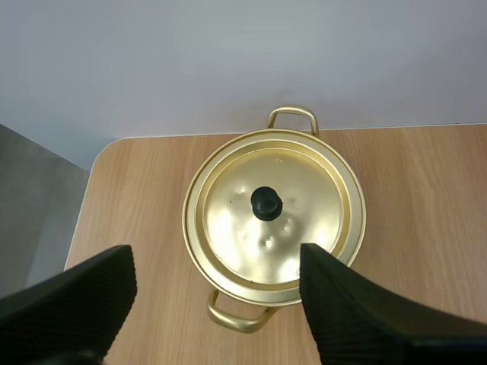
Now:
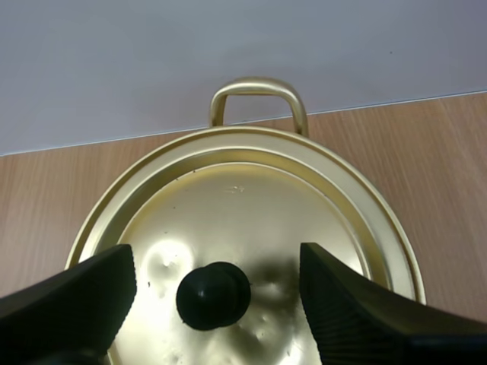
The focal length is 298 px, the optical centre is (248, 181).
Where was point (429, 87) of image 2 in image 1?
[397, 119]
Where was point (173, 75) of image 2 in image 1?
[246, 99]
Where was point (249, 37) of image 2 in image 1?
[292, 84]
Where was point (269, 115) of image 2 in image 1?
[297, 127]
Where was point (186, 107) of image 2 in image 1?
[248, 118]
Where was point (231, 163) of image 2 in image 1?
[277, 148]
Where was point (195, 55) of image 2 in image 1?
[262, 90]
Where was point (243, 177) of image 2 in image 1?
[282, 155]
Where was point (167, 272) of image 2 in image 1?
[240, 197]
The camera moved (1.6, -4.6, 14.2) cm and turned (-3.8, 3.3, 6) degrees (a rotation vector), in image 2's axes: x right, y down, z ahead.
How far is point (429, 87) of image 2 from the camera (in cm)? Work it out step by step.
Same point in image 1: (397, 119)
Lens distortion: small
With the camera's turn undone = (397, 119) rotated by (3.8, -3.3, -6) degrees = (370, 86)
Shift in x = 370 − 429 = -59 px
Pixels from centre = 370 − 248 = 122 px
Depth = (focal length × move right − pixels from centre × move ahead) ÷ shift = (298 × 1.6 − 122 × 14.2) ÷ (-59) = (476.8 − 1732.4) ÷ (-59) = -1255.6 ÷ (-59) = 21.3 cm
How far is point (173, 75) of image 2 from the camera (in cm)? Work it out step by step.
Same point in image 1: (246, 99)
Lens distortion: small
With the camera's turn undone = (246, 99) rotated by (3.8, -3.3, -6) degrees = (219, 79)
Shift in x = 219 − 173 = 46 px
Pixels from centre = 219 − 248 = -29 px
Depth = (focal length × move right − pixels from centre × move ahead) ÷ shift = (298 × 1.6 − (-29) × 14.2) ÷ 46 = (476.8 − (-411.8)) ÷ 46 = 888.6 ÷ 46 = 19.3 cm
